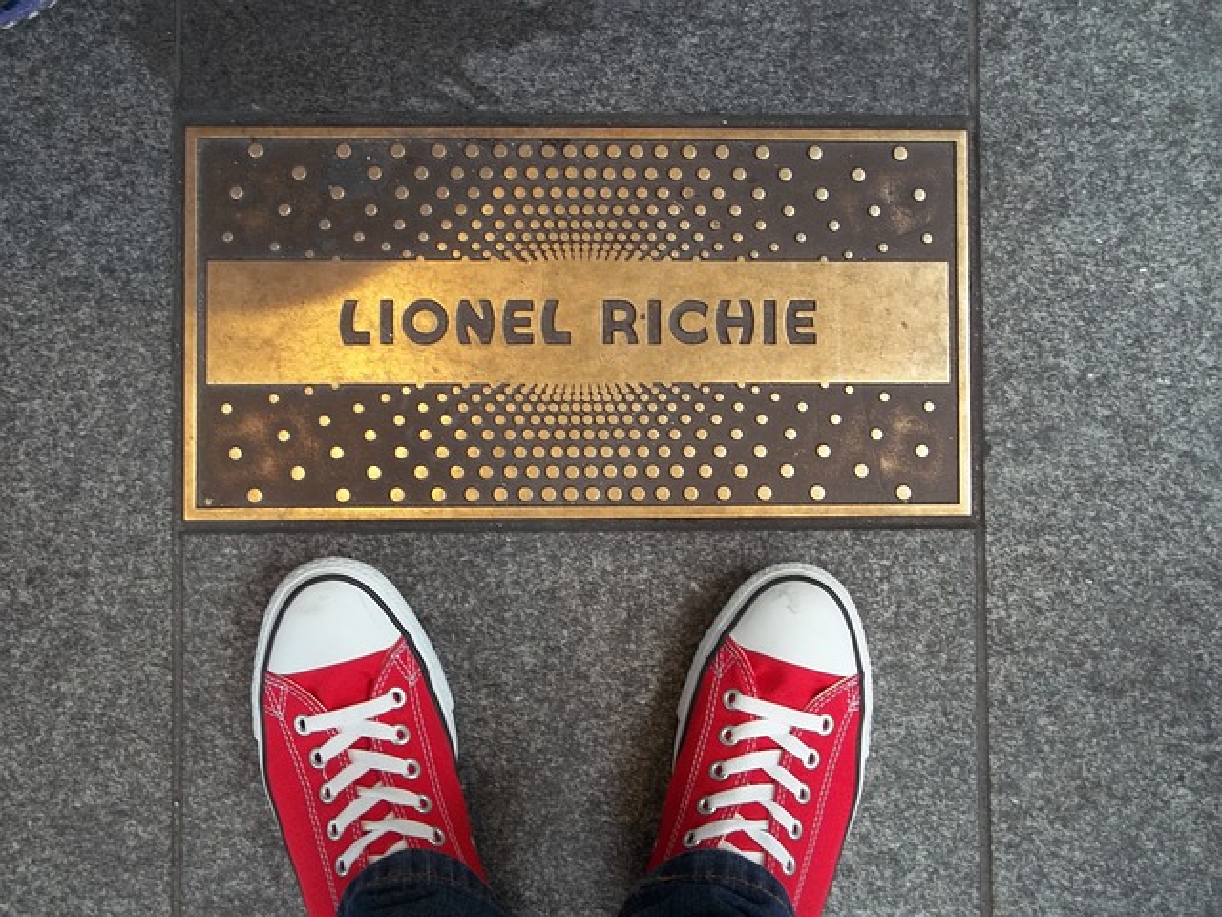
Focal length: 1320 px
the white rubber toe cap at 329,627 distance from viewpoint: 0.799 m
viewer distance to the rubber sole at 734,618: 0.807 m
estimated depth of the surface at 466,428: 0.807 m
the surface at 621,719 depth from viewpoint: 0.812 m
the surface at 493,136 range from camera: 0.810 m
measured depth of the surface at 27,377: 0.804 m
